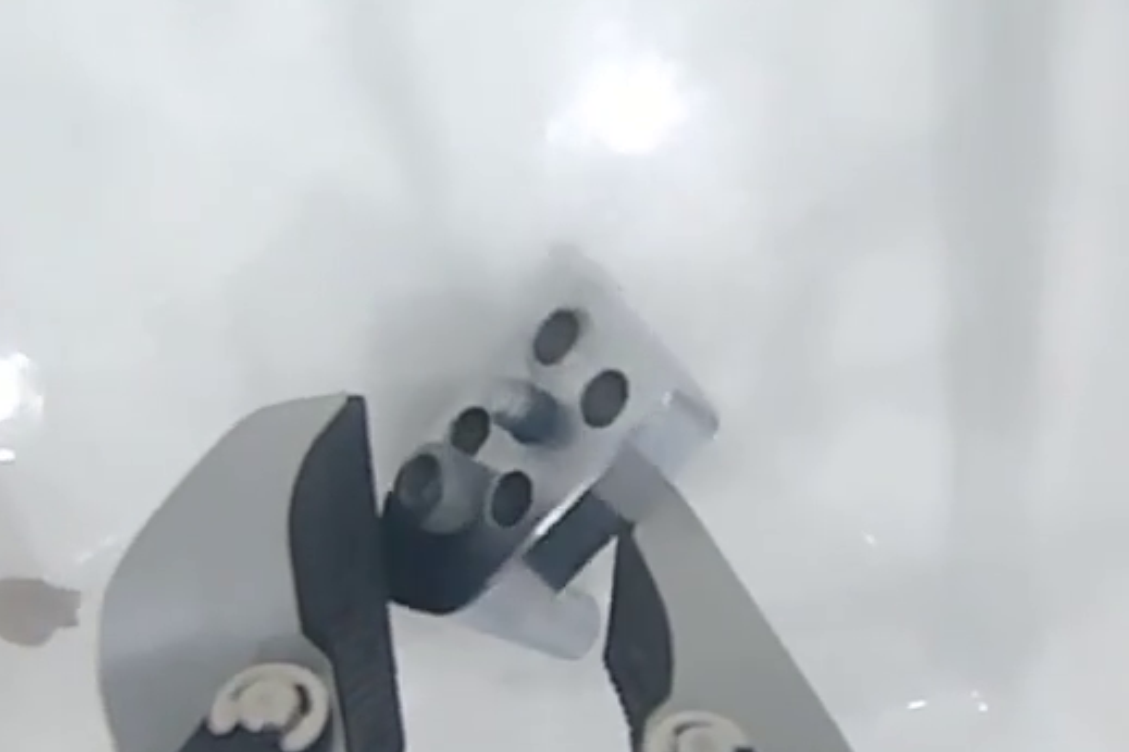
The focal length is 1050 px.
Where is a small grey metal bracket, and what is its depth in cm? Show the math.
Location: (564, 440)
Opposite edges: (463, 615), (633, 312)
Apparent span = √((633 - 463)² + (615 - 312)²) = 347 px
Physical span ≈ 4.4 cm
Depth = focal length · physical span / apparent span = 1050 · 4.4 / 347 = 13.3 cm
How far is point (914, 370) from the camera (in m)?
0.144
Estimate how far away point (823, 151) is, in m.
0.129
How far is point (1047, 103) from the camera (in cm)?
12.7
